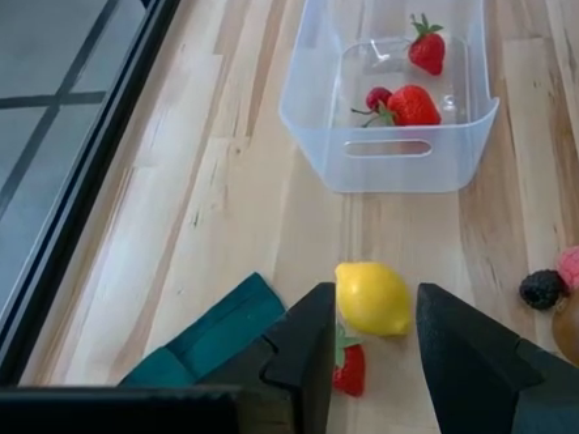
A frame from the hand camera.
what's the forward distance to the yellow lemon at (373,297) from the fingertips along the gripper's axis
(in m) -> 0.134
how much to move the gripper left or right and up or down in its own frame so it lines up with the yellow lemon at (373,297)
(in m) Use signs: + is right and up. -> [0.006, -0.072]
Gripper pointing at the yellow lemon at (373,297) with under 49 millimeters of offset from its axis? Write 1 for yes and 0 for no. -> 0
